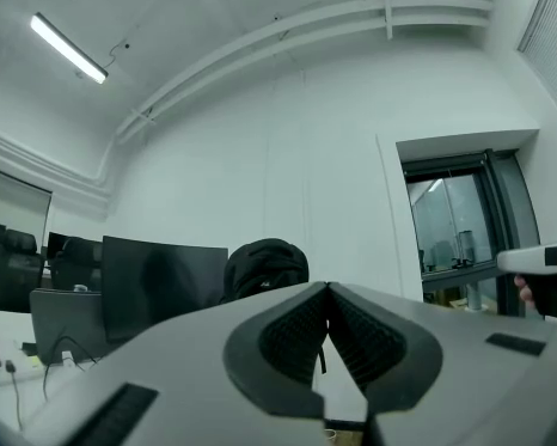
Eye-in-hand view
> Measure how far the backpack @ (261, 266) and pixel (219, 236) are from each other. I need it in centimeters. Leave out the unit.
84.1
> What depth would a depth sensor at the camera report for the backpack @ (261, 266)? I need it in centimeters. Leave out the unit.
60.3
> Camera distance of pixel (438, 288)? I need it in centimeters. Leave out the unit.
85.5
